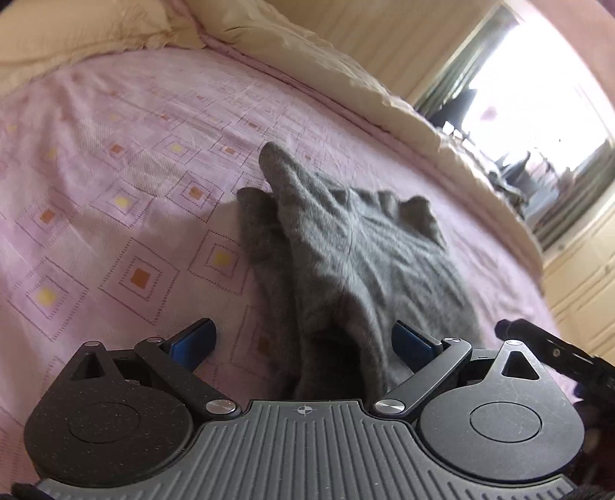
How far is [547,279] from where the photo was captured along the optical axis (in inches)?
67.11

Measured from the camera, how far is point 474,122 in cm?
183.9

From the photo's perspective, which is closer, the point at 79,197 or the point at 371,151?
the point at 79,197

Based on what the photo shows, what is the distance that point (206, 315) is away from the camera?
0.138 metres

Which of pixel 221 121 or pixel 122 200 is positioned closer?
pixel 122 200

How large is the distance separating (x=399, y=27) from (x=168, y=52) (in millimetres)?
1922

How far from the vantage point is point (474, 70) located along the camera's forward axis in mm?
1737

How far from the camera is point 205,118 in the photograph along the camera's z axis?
266 mm

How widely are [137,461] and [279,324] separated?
11.3 centimetres

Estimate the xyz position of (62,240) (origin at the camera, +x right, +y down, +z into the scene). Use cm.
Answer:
(-13.0, -0.9, 11.2)

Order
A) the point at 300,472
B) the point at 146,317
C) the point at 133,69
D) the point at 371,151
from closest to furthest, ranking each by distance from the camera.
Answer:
1. the point at 300,472
2. the point at 146,317
3. the point at 133,69
4. the point at 371,151

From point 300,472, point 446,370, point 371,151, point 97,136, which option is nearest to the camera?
point 300,472

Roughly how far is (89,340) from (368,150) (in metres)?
0.518

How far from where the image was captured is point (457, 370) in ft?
0.256

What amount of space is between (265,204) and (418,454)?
0.584ft

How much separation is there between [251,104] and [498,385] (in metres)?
0.412

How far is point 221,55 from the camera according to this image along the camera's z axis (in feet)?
1.628

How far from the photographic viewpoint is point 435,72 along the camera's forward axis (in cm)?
158.1

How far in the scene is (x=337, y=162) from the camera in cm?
37.2

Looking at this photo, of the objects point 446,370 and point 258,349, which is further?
point 258,349

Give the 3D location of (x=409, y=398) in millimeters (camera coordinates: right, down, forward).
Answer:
(27, 37, 64)

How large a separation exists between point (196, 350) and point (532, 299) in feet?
2.747

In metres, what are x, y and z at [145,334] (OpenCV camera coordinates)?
(-0.074, 0.035, 0.114)
